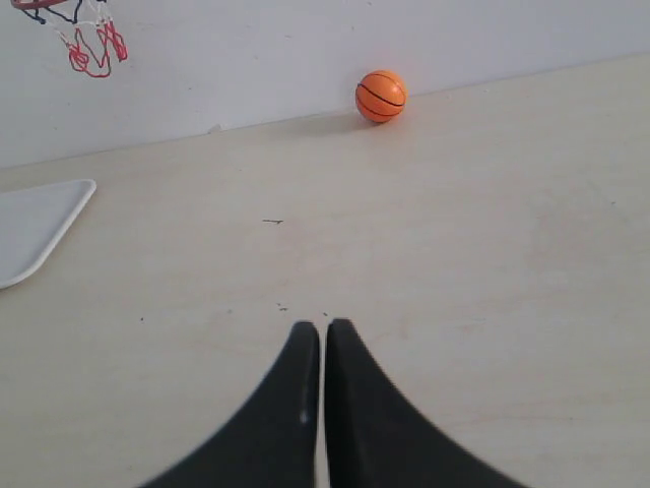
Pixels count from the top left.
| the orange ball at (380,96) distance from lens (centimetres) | 58 |
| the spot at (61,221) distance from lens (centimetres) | 56 |
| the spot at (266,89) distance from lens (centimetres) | 67 |
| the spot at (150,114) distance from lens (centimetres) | 70 |
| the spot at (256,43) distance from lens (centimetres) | 63 |
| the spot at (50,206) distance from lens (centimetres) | 60 |
